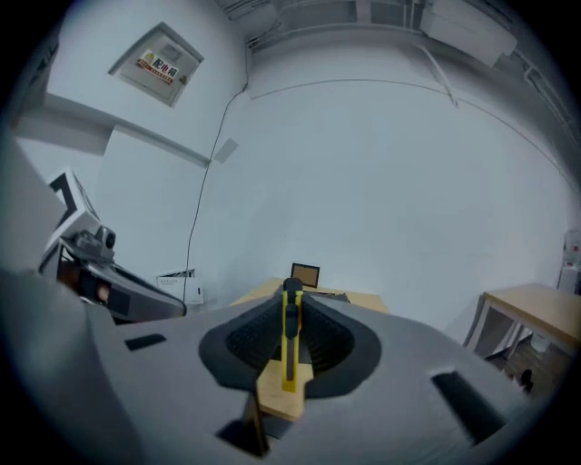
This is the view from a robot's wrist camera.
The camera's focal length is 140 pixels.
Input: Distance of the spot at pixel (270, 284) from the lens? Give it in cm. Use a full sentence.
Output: The distance from the camera to the spot at pixel (270, 284) is 68.0 cm.
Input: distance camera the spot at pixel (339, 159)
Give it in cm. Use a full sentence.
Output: Relative to the camera, the spot at pixel (339, 159) sits at a depth of 68.0 cm.
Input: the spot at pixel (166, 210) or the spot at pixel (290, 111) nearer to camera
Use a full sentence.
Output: Looking at the spot at pixel (166, 210) and the spot at pixel (290, 111), the camera sits closer to the spot at pixel (166, 210).
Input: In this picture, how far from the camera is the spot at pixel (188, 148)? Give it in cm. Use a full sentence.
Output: The picture puts the spot at pixel (188, 148) at a depth of 67.6 cm.
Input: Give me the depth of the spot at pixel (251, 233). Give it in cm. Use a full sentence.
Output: Measured from the camera, the spot at pixel (251, 233) is 84.8 cm away.
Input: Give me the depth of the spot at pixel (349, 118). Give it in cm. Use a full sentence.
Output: The z-distance from the camera to the spot at pixel (349, 118) is 65.4 cm.
